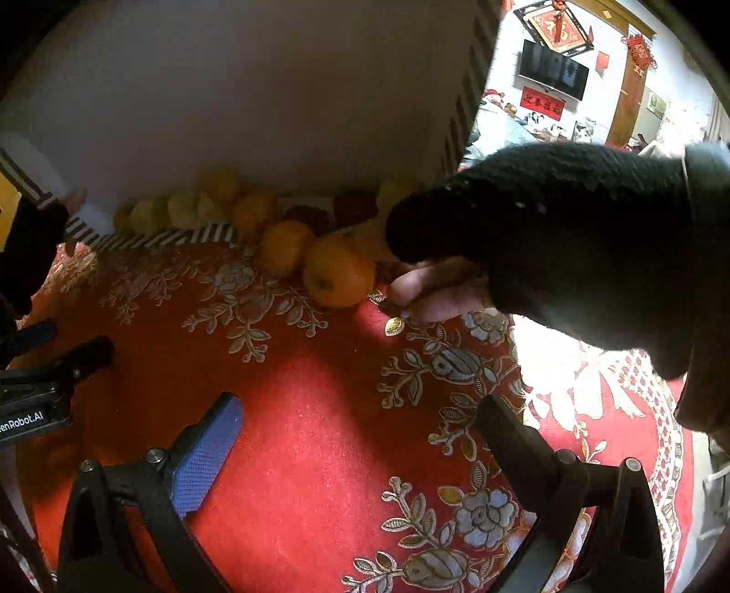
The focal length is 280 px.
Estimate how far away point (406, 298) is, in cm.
13.8
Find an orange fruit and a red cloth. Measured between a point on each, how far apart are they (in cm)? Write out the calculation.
Orange fruit: at (338, 277), depth ~ 11.9 cm
Red cloth: at (328, 462), depth ~ 9.9 cm
Difference in the image plane ~ 7.5 cm
Depth difference = 11.9 - 9.9 = 2.0 cm
Distance = sqrt(difference in the image plane**2 + depth difference**2) = sqrt(7.5**2 + 2.0**2) = 7.8 cm
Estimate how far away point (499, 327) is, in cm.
13.6
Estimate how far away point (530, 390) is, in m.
0.12
